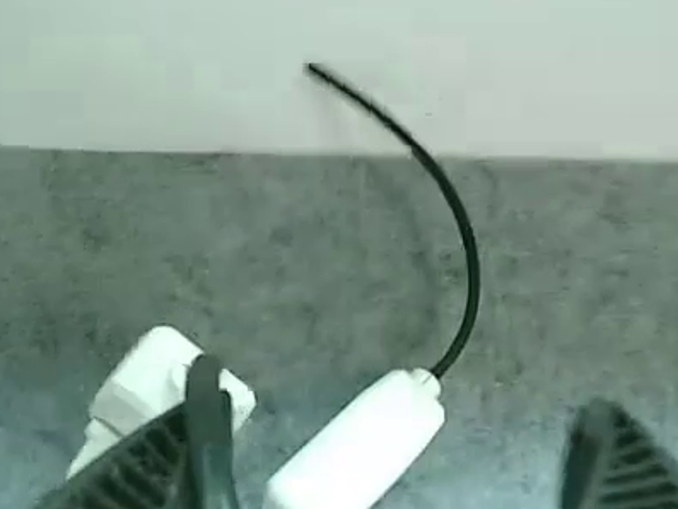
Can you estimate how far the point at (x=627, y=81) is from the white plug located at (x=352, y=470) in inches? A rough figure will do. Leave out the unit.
6

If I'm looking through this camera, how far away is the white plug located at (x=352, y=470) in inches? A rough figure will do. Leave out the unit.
8

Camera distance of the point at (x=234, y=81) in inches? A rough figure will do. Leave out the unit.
10

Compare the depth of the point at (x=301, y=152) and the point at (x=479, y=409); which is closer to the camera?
point at (x=479, y=409)

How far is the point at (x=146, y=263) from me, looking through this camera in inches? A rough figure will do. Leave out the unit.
10

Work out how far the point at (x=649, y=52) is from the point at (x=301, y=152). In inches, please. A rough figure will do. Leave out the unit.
5

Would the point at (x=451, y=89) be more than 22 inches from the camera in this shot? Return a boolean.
False

